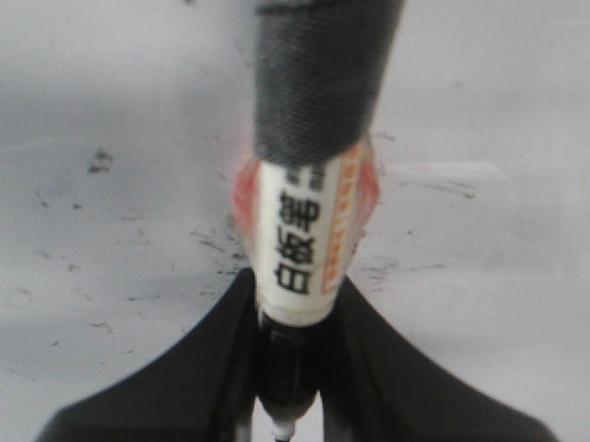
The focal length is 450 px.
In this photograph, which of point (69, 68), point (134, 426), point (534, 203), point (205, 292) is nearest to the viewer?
point (134, 426)

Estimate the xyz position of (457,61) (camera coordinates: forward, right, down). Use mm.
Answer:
(78, 28, -24)

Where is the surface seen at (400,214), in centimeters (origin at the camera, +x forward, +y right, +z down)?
(10.4, 2.4, 0.3)

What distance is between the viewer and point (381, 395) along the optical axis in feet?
0.22

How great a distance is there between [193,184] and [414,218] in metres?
0.05

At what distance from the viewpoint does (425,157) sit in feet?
0.30

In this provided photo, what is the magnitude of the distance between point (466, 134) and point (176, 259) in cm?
7.5

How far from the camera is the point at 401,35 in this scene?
0.247 feet

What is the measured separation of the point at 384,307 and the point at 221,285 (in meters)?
0.05

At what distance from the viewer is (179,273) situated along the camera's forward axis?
0.12m

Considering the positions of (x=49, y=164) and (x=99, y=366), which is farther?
(x=99, y=366)

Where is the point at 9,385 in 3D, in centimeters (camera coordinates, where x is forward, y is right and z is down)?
(16.7, -10.5, 6.8)

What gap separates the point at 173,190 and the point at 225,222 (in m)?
0.01

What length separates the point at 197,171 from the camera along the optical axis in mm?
96

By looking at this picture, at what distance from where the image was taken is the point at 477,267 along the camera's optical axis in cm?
11.7

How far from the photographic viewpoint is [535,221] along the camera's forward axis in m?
0.10

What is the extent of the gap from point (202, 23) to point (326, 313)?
5.8cm

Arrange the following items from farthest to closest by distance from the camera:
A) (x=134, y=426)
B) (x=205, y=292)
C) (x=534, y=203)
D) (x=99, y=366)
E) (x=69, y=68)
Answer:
(x=99, y=366) > (x=205, y=292) > (x=534, y=203) > (x=69, y=68) > (x=134, y=426)

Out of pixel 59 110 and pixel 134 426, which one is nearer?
pixel 134 426

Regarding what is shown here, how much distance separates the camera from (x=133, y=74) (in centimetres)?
8.1

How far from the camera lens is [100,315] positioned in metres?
0.14

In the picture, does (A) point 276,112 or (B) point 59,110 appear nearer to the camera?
(A) point 276,112

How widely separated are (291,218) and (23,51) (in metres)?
0.06
